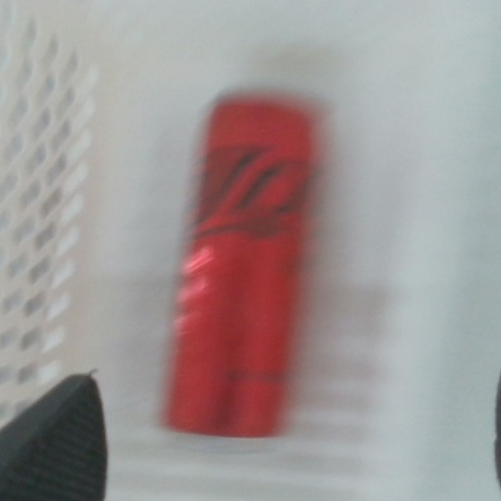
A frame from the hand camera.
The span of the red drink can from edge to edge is 5 cm.
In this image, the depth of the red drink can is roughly 25 cm.
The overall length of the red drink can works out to 13 cm.
